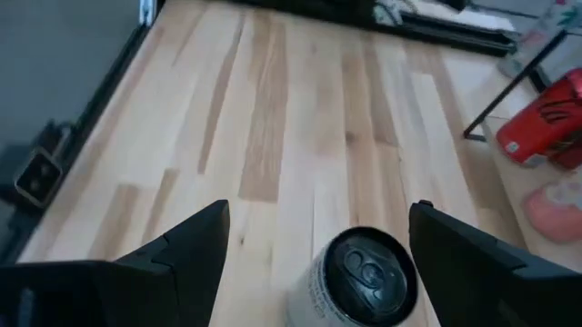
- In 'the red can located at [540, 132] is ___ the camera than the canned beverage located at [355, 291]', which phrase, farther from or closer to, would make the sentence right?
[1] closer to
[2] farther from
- 2
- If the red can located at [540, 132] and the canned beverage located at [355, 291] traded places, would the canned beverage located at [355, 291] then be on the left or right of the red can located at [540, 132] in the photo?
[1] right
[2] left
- 1
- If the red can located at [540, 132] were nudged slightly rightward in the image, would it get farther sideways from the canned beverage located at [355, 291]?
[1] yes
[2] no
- 1
